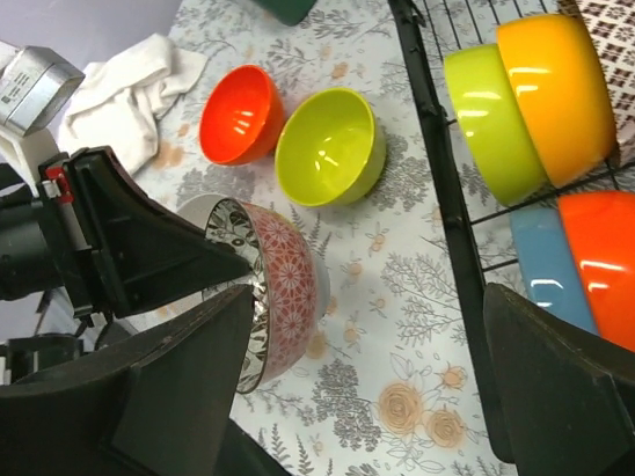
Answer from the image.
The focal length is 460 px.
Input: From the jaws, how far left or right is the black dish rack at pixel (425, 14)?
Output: right 5.3cm
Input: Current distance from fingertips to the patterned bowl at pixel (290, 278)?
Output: 9.5cm
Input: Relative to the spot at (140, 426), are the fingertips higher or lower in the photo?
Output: higher
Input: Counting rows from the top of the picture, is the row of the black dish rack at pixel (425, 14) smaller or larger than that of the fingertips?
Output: smaller
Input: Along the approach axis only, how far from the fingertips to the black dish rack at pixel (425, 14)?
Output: 36.9cm
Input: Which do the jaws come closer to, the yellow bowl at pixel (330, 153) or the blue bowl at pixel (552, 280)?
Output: the blue bowl
